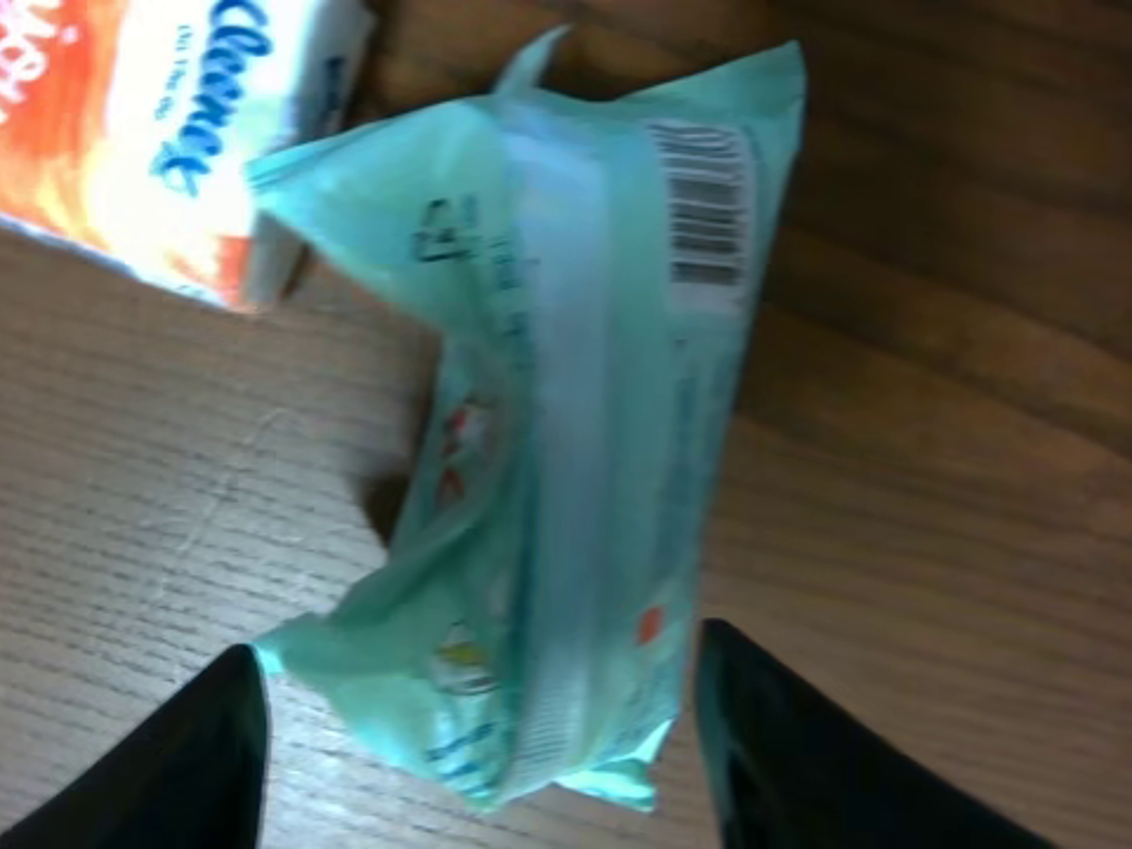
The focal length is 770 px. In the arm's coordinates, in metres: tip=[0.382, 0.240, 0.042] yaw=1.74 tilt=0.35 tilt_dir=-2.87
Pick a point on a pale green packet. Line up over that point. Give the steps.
Pale green packet: at (550, 220)
Spot straight below the gripper: (456, 702)
Error right in the image ≈ 0.010 m
Error up in the image ≈ 0.058 m
Image right, in the arm's axes = (cos(yaw), sin(yaw)) = (cos(1.74), sin(1.74)) = (-0.168, 0.986)
Image up, in the arm's axes = (-sin(yaw), cos(yaw)) = (-0.986, -0.168)
Move = error right * image right + error up * image up = 0.010 * (-0.168, 0.986) + 0.058 * (-0.986, -0.168) = (-0.059, 0.000) m
Goal = tip + move = (0.382, 0.240) + (-0.059, 0.000) = (0.323, 0.240) m
Distance to move = sqrt((-0.059)^2 + 0.000^2) = 0.059 m
Lined up already (within 0.02 m)? 0.059 >= 0.02, so no
